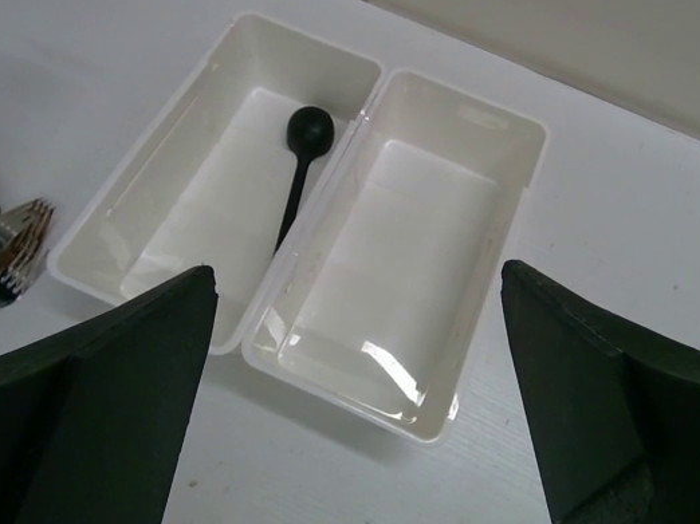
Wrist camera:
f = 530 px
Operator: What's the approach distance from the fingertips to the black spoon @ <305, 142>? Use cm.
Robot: 27.5 centimeters
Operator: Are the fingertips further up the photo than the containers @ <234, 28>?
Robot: no
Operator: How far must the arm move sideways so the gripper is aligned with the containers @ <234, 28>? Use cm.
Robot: 11.6 centimeters to the left
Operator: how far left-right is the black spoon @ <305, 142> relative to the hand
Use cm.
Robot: 5.9 centimeters to the left
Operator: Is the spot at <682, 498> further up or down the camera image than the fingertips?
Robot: down
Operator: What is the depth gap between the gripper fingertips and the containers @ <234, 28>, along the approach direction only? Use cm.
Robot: 32.7 centimeters
